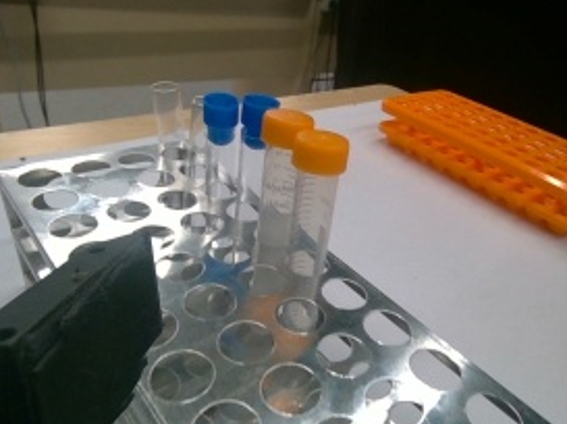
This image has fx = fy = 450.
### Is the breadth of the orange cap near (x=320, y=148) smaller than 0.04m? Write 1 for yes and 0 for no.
1

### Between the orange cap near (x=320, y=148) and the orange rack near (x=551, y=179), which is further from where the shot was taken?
The orange rack.

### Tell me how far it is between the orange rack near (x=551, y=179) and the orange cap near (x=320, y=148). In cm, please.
30cm.

